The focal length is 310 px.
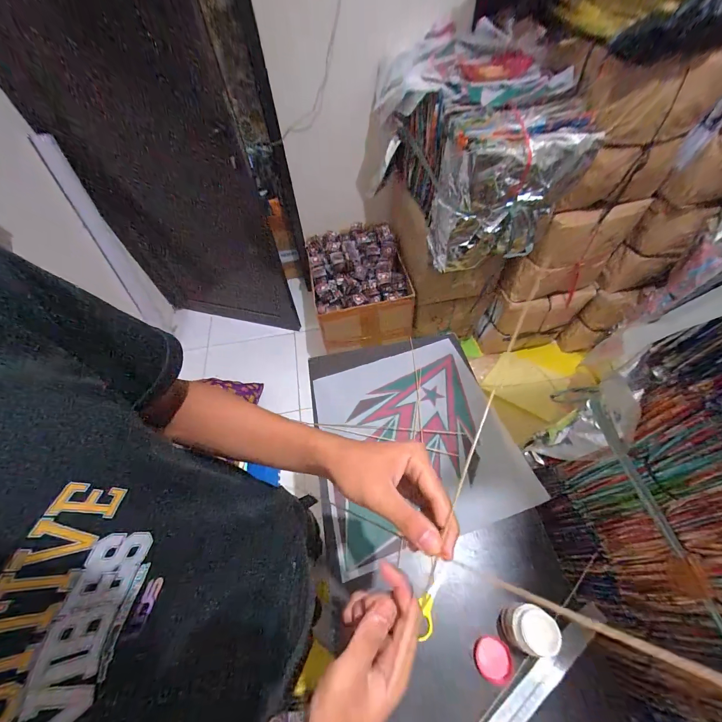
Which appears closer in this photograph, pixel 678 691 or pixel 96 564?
pixel 96 564

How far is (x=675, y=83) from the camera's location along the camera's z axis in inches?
30.37

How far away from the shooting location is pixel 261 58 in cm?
108.2

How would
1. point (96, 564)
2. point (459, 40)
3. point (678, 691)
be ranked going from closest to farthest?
1. point (96, 564)
2. point (678, 691)
3. point (459, 40)

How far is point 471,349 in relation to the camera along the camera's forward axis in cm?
169.3

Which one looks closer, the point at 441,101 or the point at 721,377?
the point at 721,377

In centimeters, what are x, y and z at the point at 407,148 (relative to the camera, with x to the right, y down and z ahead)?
(18.9, -86.3, 125.5)

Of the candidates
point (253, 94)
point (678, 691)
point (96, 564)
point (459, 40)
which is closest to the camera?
point (96, 564)

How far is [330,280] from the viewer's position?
4.857ft

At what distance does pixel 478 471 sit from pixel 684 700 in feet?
1.274

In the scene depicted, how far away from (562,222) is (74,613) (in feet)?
4.430

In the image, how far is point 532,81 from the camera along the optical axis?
85.4cm

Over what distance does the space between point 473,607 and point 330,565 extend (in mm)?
250

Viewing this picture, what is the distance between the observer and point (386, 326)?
141.8 centimetres

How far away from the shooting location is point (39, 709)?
0.468 feet

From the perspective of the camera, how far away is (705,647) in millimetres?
413

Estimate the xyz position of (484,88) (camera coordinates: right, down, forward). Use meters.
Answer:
(0.324, -0.716, 0.811)

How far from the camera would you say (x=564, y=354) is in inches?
66.58

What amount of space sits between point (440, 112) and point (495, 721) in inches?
49.55

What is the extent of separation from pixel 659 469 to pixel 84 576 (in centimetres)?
64.2

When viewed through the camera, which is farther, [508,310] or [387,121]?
[508,310]

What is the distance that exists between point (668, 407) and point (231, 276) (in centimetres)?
189.3

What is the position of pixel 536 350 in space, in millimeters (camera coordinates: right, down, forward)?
(973, -59, 1717)
